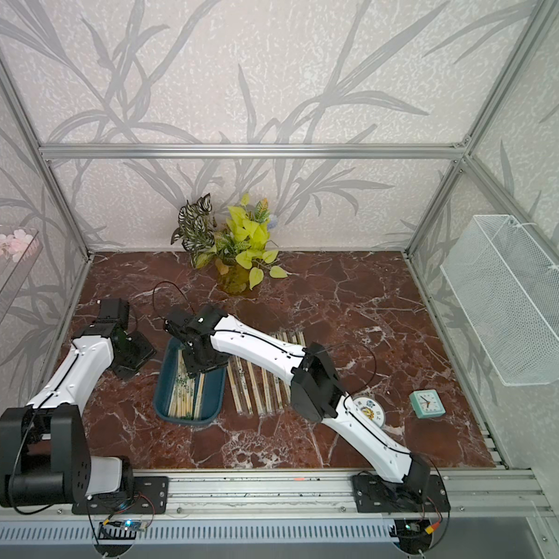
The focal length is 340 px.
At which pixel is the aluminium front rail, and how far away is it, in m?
(320, 496), 0.762 m
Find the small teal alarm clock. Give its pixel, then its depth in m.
(426, 403), 0.862 m
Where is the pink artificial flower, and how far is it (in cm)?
(20, 246), 77.0 cm
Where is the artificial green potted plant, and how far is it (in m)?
(237, 248), 0.929 m
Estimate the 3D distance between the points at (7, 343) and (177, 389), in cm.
44.5
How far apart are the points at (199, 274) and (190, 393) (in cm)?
41.7
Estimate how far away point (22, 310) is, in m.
0.93
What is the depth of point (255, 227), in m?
0.91
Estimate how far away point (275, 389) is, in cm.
90.6
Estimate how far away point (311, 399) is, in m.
0.58
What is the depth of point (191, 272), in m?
1.17
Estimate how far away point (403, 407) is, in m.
0.88
